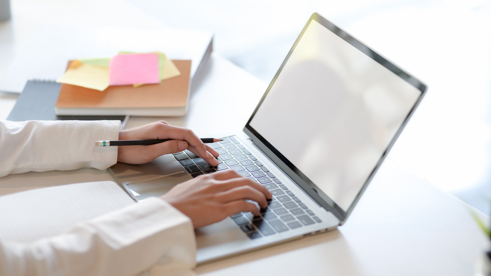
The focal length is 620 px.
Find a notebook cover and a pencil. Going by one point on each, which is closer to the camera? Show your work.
Notebook cover: pixel (130, 93), depth ≈ 99.8 cm
Pencil: pixel (145, 142), depth ≈ 83.4 cm
Depths: 83.4 < 99.8
Answer: pencil
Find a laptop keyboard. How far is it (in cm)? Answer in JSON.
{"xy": [257, 172], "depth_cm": 83.3}
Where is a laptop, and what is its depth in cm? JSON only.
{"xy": [300, 143], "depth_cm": 82.3}
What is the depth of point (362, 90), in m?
0.767
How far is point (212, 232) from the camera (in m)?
0.707
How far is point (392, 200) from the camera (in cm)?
80.6
